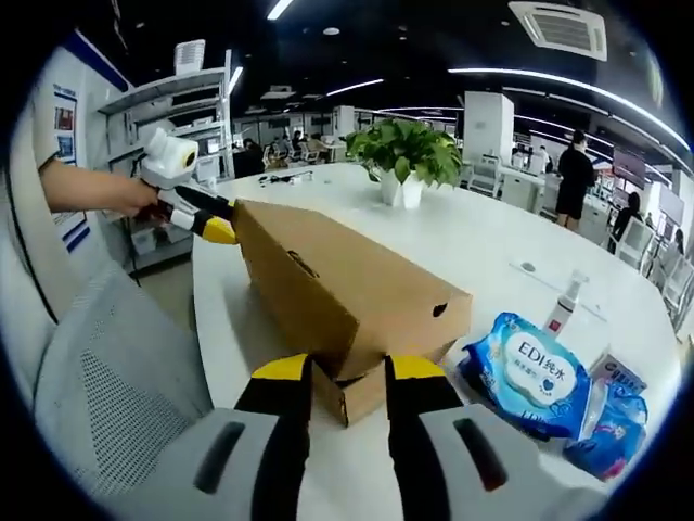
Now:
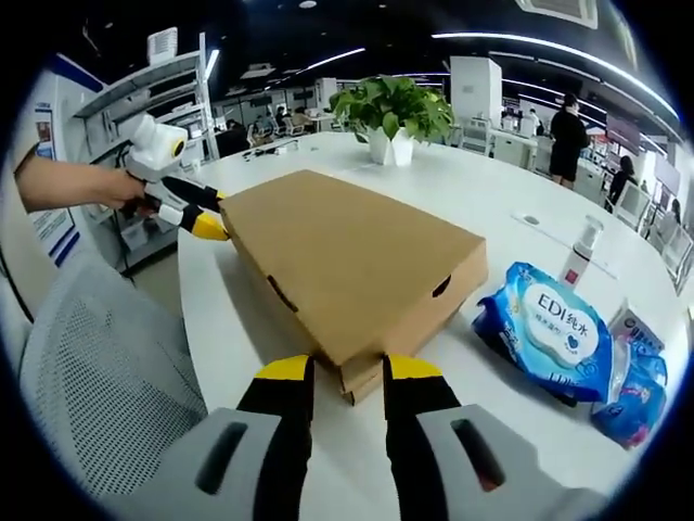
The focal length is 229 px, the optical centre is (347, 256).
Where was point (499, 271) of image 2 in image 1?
[487, 320]
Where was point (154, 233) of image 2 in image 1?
[163, 242]
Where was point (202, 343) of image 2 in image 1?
[216, 362]
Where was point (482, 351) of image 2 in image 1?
[464, 389]
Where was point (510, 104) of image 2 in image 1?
[521, 140]
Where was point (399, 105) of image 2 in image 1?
[411, 149]
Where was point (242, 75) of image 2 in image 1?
[263, 95]
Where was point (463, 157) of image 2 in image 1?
[470, 199]
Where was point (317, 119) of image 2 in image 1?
[332, 147]
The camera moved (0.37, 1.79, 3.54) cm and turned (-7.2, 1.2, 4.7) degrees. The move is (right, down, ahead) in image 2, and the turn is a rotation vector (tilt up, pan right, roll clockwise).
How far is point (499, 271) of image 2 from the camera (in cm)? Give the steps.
Same point in image 1: (487, 320)
Lens distortion: too large to triangulate
Depth by eye: about 26.1 cm
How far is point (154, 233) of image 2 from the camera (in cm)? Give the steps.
Same point in image 1: (163, 242)
Lens distortion: too large to triangulate
Depth by eye: about 177.0 cm
